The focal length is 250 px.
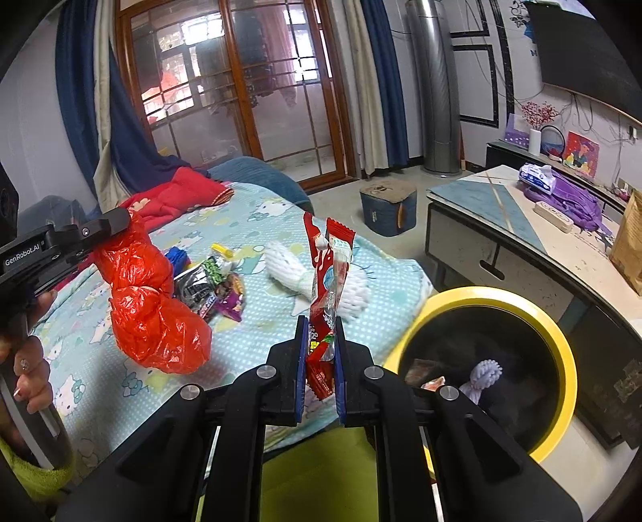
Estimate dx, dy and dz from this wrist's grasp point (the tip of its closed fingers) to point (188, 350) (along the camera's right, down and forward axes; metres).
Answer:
(-0.087, 0.021, 0.009)

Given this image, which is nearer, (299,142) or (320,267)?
(320,267)

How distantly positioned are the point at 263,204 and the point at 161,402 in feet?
1.411

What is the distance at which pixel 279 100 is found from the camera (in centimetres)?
167.0

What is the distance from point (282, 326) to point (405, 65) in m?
2.501

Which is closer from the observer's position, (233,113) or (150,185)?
(150,185)

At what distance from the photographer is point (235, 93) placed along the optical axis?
1.465 m

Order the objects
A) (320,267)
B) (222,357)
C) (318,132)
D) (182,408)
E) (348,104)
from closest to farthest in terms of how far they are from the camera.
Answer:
(182,408) → (320,267) → (222,357) → (348,104) → (318,132)

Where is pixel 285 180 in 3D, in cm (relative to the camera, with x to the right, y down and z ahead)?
(-15.0, -36.6, 104.2)

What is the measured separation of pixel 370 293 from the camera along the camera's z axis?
26.0 centimetres

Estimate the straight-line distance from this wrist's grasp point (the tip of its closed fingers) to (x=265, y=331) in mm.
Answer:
126

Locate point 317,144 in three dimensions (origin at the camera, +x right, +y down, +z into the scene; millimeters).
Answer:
(-12, -1063, 2019)

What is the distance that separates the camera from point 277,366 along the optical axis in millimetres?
84

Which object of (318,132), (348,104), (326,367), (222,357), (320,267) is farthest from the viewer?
(318,132)

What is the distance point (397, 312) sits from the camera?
24.6 cm

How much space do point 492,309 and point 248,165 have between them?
1.328m

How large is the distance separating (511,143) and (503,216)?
1.453m

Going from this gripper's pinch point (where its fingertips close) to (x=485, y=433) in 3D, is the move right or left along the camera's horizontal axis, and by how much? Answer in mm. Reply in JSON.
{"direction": "right", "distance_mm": 46}

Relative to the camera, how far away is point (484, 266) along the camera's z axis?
67.0 centimetres

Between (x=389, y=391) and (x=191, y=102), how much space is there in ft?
6.691

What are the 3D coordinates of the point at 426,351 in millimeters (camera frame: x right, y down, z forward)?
(162, 131, 330)

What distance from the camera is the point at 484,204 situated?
664 mm

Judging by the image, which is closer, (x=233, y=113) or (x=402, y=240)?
(x=402, y=240)

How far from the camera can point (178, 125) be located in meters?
1.408

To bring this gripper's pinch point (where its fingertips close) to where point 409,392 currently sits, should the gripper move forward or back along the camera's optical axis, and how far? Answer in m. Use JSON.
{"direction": "back", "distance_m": 0.061}

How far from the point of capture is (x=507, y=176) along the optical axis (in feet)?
2.740

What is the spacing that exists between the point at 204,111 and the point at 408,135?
1.818m
